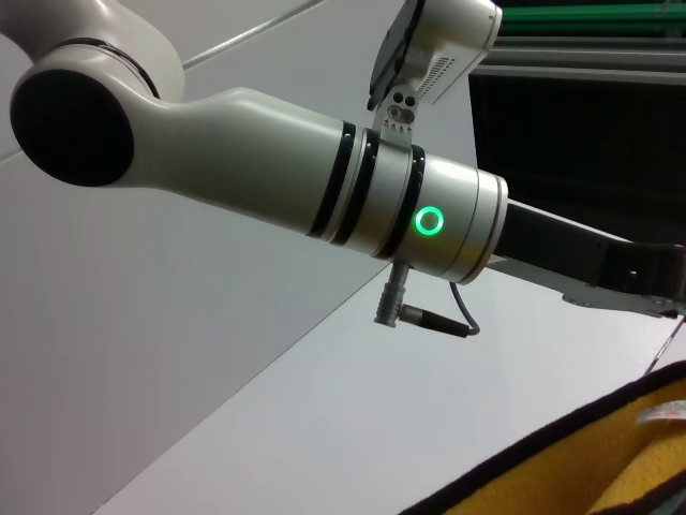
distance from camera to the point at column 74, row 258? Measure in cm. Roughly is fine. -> 61
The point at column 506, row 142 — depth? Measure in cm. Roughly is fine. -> 263
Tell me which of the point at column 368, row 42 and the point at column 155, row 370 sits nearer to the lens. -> point at column 155, row 370
